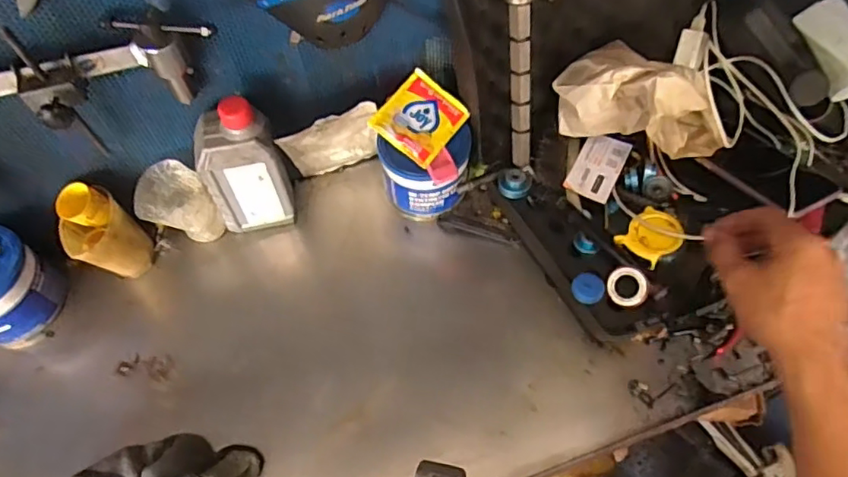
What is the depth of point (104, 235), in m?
0.598
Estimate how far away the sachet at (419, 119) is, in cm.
63.0
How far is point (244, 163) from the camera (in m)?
0.610
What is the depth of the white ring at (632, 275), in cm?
56.6
